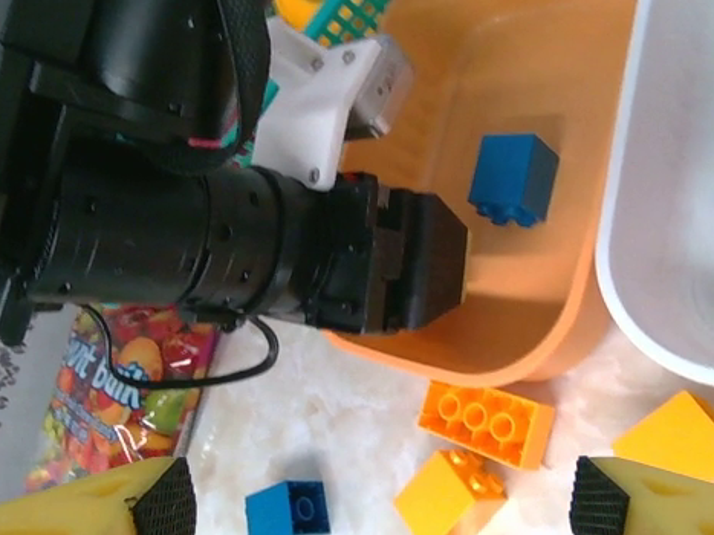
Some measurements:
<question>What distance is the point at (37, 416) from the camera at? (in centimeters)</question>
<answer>67.8</answer>
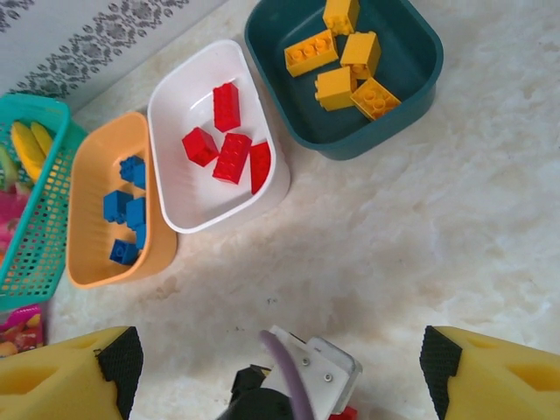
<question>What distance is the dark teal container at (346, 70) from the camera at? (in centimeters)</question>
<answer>38.6</answer>
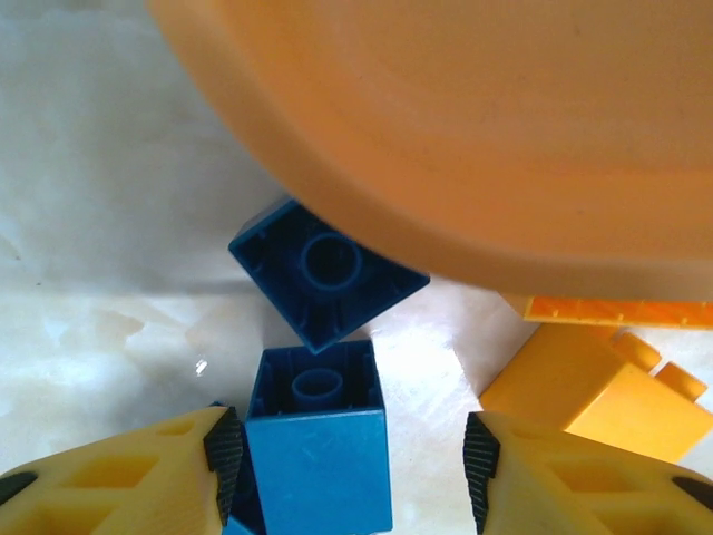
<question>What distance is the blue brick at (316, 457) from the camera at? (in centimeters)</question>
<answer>9.8</answer>
